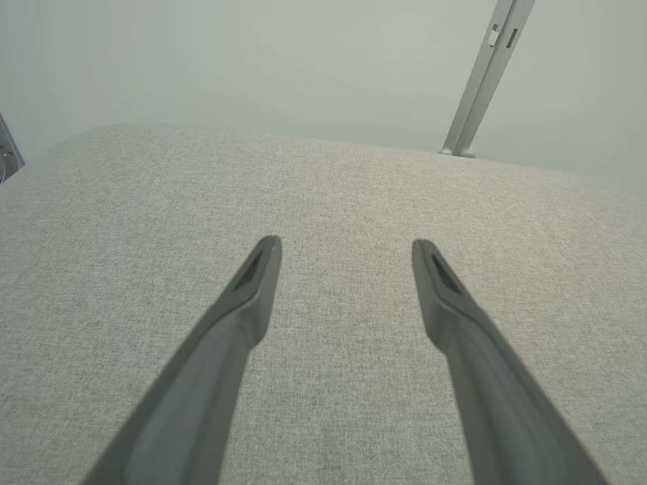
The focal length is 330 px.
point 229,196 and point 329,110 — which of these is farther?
point 329,110

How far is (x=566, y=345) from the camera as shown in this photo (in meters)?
0.223

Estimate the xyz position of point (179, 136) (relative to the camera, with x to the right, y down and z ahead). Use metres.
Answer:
(-0.155, -0.115, 0.355)

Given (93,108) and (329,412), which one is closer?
(329,412)

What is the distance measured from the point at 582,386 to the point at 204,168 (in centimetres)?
34.1

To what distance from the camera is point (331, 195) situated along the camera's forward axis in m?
0.310

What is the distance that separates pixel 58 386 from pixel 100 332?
0.105 feet

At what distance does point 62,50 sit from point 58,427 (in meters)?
0.631

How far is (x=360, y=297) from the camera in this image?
230 millimetres

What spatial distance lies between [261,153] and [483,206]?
23.8cm

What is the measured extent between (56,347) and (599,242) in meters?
0.445

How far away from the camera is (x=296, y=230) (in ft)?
0.879

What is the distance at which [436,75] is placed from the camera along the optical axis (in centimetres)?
61.8

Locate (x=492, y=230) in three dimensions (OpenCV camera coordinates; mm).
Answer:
(158, -11, 303)

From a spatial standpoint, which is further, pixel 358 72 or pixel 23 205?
pixel 358 72

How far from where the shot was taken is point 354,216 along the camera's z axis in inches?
11.46

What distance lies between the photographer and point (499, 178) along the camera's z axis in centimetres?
38.2

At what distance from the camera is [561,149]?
2.468 ft

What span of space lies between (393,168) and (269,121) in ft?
1.194

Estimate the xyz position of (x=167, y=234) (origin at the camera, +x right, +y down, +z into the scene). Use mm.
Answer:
(-116, -6, 248)

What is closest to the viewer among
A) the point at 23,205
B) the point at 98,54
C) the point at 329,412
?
the point at 329,412

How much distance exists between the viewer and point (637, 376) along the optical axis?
0.695 feet

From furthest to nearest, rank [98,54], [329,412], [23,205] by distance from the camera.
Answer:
1. [98,54]
2. [23,205]
3. [329,412]
